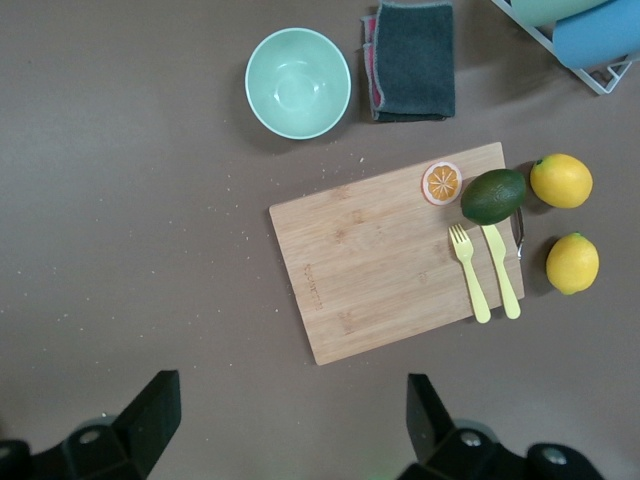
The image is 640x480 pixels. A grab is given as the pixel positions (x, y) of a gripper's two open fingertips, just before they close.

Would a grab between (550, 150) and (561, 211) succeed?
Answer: Yes

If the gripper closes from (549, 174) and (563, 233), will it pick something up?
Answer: No

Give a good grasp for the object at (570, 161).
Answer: [[552, 149], [560, 212]]

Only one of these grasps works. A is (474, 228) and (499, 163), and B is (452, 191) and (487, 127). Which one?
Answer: A

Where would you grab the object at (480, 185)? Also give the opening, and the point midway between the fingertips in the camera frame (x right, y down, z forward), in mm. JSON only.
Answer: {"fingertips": [[480, 230], [496, 162]], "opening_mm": 90, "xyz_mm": [218, -58, 506]}

